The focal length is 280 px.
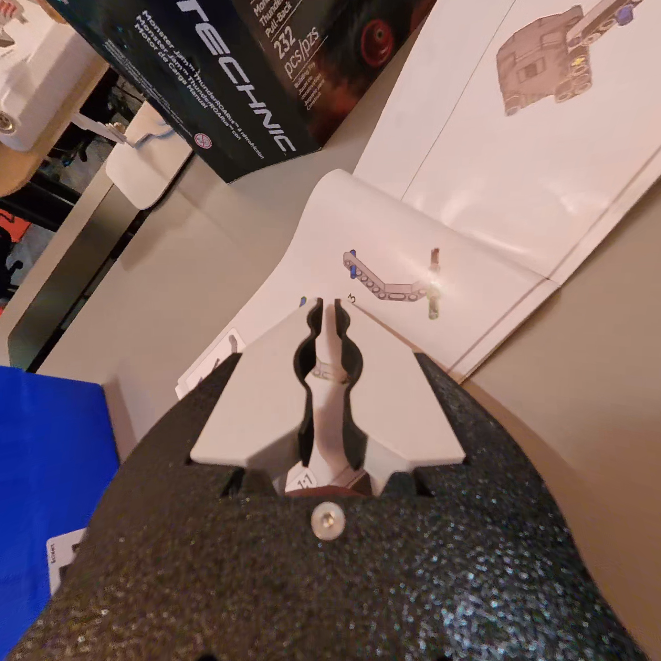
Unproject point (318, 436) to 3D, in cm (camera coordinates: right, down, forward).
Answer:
(-0.6, 5.5, 14.4)

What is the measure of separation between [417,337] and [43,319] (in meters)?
0.425

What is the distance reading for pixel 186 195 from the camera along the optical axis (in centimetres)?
25.7

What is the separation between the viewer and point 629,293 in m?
0.104

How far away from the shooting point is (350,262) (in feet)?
0.504

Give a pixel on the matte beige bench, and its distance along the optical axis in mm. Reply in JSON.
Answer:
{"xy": [179, 257], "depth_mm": 238}

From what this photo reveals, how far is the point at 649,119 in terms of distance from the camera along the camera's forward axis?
98 millimetres

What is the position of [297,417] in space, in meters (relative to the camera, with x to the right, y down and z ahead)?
(-0.009, 0.023, 0.074)

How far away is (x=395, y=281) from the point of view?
0.139m

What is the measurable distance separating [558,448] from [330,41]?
0.750ft

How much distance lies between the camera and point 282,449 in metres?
0.068

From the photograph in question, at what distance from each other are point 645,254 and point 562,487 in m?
0.092

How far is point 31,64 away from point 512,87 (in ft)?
0.839

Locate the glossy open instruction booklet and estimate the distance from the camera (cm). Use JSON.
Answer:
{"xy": [465, 221], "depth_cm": 13.2}

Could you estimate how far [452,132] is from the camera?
137 millimetres

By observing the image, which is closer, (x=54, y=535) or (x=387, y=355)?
(x=387, y=355)

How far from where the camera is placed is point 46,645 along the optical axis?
0.131 feet

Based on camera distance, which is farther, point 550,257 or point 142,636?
point 550,257
